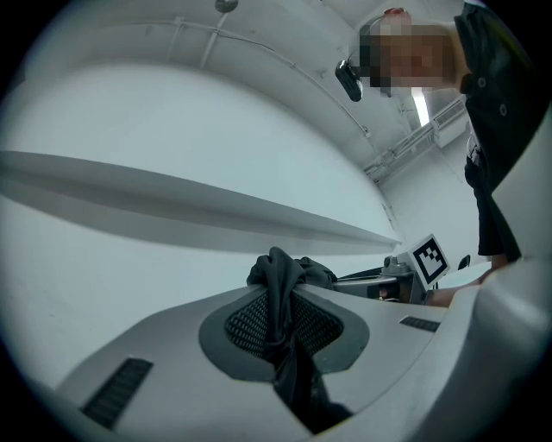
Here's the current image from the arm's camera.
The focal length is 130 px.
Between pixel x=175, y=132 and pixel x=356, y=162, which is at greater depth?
Pixel x=356, y=162 is more distant.

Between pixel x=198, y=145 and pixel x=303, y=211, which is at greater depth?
Pixel x=303, y=211 is more distant.

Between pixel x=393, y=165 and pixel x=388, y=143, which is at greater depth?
Pixel x=393, y=165 is more distant.

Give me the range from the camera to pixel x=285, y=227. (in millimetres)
The camera is 630 mm from pixel x=285, y=227.

